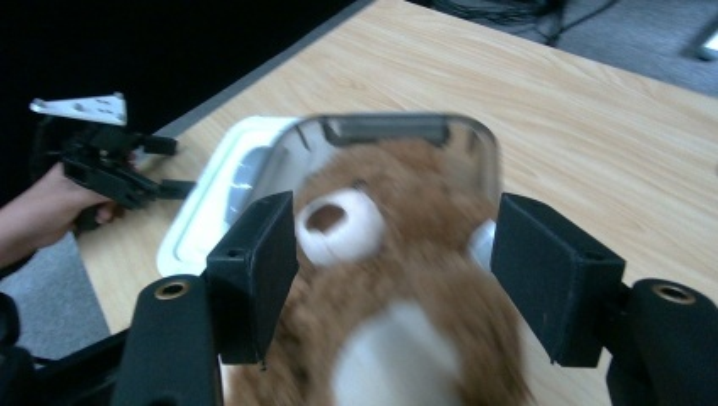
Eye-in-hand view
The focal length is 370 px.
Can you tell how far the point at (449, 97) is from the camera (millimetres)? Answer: 459 mm.
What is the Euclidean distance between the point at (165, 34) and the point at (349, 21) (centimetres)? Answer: 81.2 cm.
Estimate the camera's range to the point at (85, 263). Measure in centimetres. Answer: 42.5 cm.
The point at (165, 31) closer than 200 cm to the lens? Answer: Yes.
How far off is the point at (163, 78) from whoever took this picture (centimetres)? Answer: 120.6 cm.
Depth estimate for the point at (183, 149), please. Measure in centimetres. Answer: 51.3 cm.
